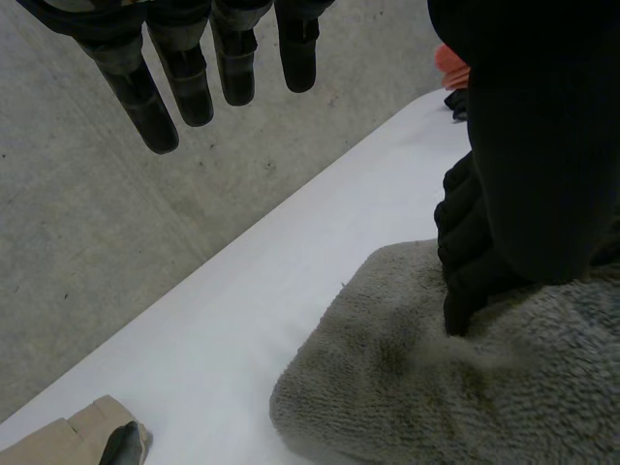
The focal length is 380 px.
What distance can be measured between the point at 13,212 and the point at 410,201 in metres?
0.58

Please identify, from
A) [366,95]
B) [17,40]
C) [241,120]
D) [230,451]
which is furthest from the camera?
[366,95]

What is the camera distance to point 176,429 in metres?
0.34

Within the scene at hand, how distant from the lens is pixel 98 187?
618 millimetres

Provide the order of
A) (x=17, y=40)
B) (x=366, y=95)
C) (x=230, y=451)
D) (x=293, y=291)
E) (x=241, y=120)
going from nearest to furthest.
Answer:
(x=230, y=451) < (x=293, y=291) < (x=17, y=40) < (x=241, y=120) < (x=366, y=95)

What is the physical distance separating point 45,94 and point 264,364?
1.767ft

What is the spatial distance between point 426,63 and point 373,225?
669 millimetres

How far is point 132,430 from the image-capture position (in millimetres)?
329

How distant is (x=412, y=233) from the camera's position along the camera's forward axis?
401mm

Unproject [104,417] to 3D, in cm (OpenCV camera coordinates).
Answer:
(-19.6, 17.2, 35.7)

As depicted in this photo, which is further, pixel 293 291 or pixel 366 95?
pixel 366 95

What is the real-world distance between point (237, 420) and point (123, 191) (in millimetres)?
475

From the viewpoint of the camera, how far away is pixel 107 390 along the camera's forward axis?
47.7 cm

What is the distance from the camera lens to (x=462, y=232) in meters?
0.19

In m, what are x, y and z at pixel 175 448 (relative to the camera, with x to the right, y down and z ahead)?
(-0.113, 0.178, 0.316)

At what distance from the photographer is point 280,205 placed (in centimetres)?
76.6

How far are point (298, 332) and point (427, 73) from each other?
829 millimetres

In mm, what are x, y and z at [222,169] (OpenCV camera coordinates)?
(-167, -126, 717)

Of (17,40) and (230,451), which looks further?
(17,40)

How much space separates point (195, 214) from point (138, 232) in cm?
10.3

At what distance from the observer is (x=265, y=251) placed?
1.937 feet

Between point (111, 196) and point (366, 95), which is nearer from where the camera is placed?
point (111, 196)

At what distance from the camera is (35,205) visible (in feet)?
1.90
